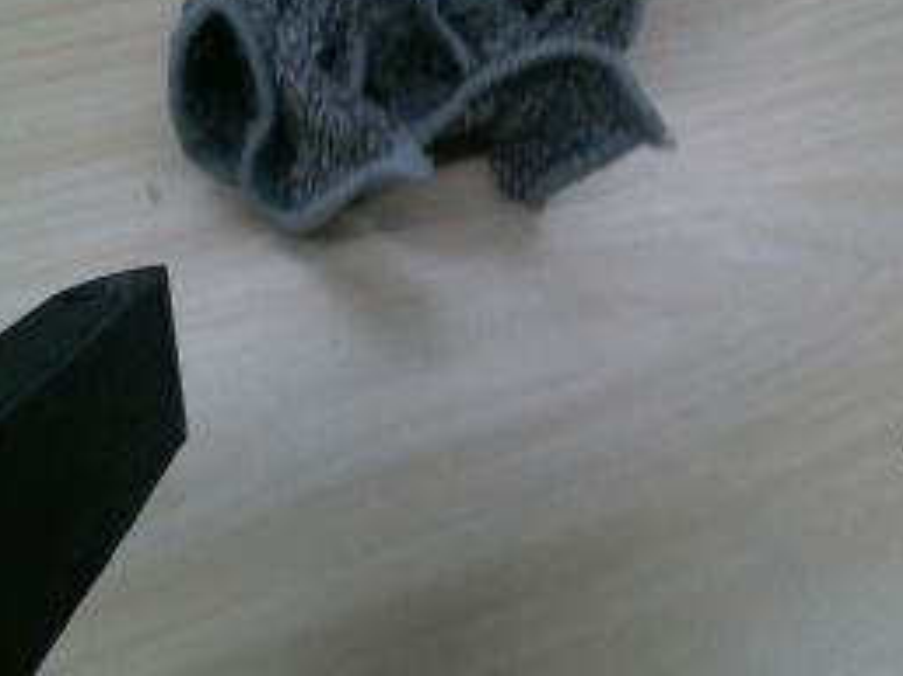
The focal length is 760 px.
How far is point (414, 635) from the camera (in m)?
0.136
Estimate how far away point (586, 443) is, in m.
0.154
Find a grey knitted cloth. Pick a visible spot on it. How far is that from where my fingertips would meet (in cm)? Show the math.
Where the fingertips would meet: pixel (544, 306), depth ≈ 11.4 cm
Grey knitted cloth: pixel (414, 1), depth ≈ 16.3 cm
Forward = object depth - fingertip depth = 16.3 - 11.4 = 4.9 cm
Right of the fingertips ≈ -2.4 cm
Down from the fingertips ≈ -6.2 cm
Distance = √(forward² + right² + down²) = √(4.9² + (-2.4)² + (-6.2)²) = 8.3 cm
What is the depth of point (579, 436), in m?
0.155
